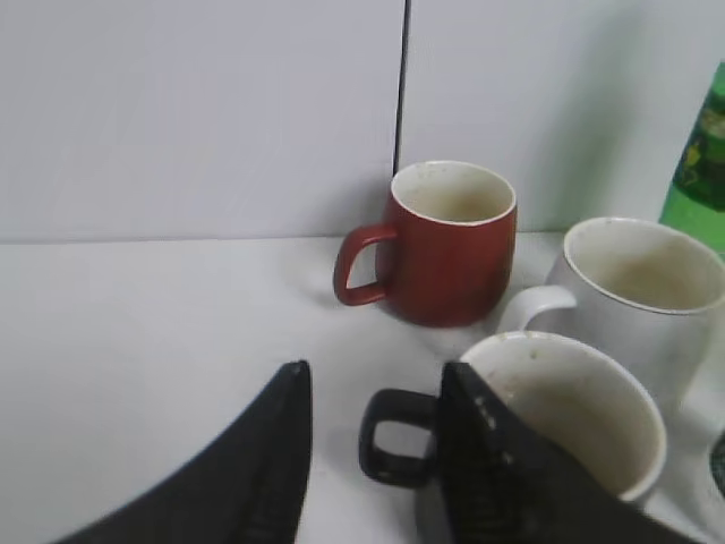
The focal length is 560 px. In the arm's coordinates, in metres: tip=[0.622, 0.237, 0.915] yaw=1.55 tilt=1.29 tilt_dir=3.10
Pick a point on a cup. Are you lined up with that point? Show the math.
Cup: pixel (565, 415)
Spot straight below the gripper: below the picture
Gap right in the picture ≈ 0.095 m
Gap up in the picture ≈ 0.084 m
Picture right, in the arm's axes = (cos(yaw), sin(yaw)) = (cos(1.55), sin(1.55)) = (0.021, 1.000)
Picture up, in the arm's axes = (-sin(yaw), cos(yaw)) = (-1.000, 0.021)
Move = gap right · picture right + gap up · picture up = 0.095 · (0.021, 1.000) + 0.084 · (-1.000, 0.021) = (-0.082, 0.097) m
New position = tip + move = (0.622, 0.237) + (-0.082, 0.097) = (0.540, 0.334) m
Length of the move = √((-0.082)² + 0.097²) = 0.127 m
Lined up (within 0.02 m)? 0.127 ≥ 0.02, so no
